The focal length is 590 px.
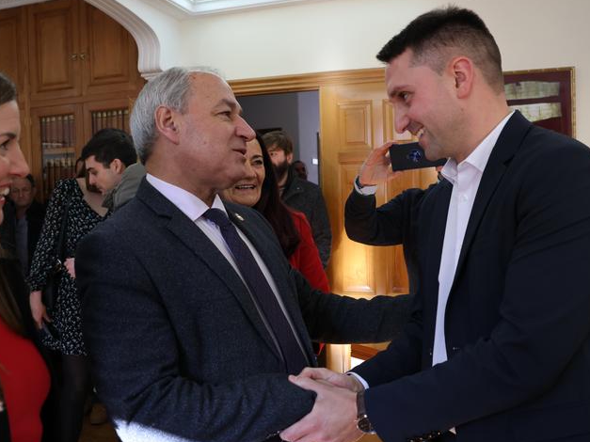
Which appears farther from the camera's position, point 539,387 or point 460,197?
point 460,197

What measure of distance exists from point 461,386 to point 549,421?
16 cm

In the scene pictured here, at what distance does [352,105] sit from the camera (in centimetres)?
430

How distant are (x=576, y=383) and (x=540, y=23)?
338 cm

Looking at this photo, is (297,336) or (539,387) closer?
(539,387)

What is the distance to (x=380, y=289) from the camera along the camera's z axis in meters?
4.29

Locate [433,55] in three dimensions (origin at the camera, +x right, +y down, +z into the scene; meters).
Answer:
(0.29, -0.35, 1.27)

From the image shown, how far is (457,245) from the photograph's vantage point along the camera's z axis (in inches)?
49.1

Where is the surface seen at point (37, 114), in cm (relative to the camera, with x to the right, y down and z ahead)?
(-216, -89, 495)

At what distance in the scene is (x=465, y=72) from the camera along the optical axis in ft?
4.09

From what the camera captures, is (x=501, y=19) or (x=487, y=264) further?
(x=501, y=19)

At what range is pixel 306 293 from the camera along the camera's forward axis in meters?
1.74

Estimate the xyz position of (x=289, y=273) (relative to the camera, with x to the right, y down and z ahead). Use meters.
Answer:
(-0.02, 0.14, 1.62)

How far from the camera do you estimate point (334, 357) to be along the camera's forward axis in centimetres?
442

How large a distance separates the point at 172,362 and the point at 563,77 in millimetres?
3503

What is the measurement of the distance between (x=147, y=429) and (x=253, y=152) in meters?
1.44

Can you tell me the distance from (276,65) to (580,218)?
3618 mm

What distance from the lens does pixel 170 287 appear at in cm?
121

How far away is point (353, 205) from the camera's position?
240cm

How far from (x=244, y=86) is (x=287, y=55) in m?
0.40

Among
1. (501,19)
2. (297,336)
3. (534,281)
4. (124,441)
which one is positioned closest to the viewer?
(534,281)

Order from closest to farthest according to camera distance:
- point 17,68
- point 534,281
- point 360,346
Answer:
point 534,281
point 360,346
point 17,68

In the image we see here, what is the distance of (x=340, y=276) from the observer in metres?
4.38
